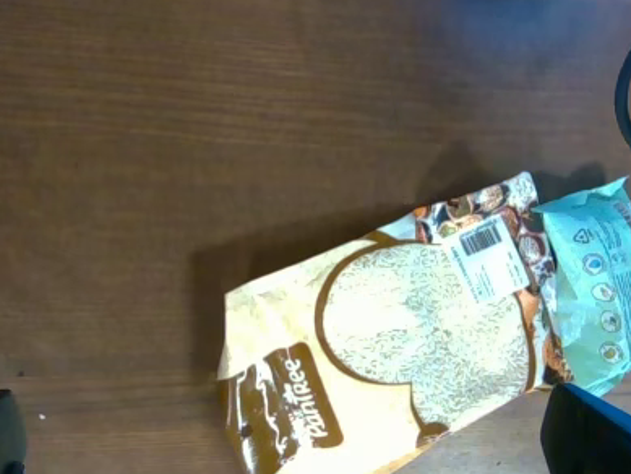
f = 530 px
how much deeper in the frame is the spot at (555, 125) than the spot at (148, 265)
Measure in cm. Answer: 5.0 cm.
What's the depth of the brown pouch seen at (398, 341) in this frame, in cm? Answer: 33.1 cm.
Distance from the spot at (555, 125) to the brown pouch seen at (398, 341), in cm? Answer: 18.1 cm.
Which is the more faraway one, the spot at (292, 448) or the spot at (584, 453)? Answer: The spot at (292, 448).
Depth estimate for the spot at (519, 221), please. Measure in cm. Answer: 33.9 cm.
How far away from the viewer does the spot at (506, 465) sit, in cm? Answer: 37.4 cm.
